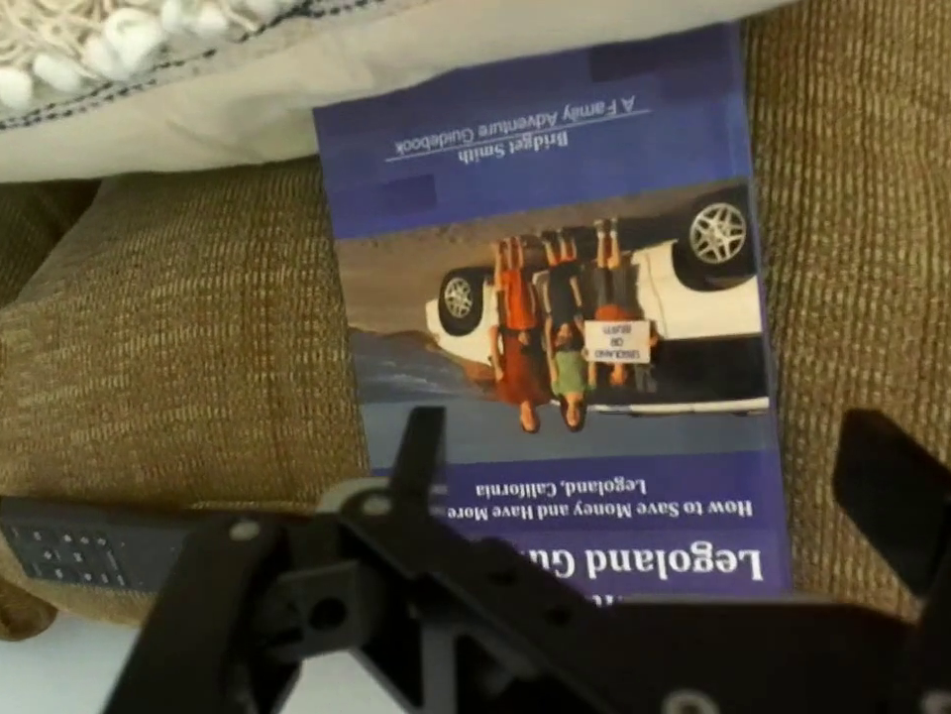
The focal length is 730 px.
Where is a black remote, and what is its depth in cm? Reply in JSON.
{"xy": [82, 549], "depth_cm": 34.2}
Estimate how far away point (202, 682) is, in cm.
8.0
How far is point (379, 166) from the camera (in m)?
0.277
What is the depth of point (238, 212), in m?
0.326
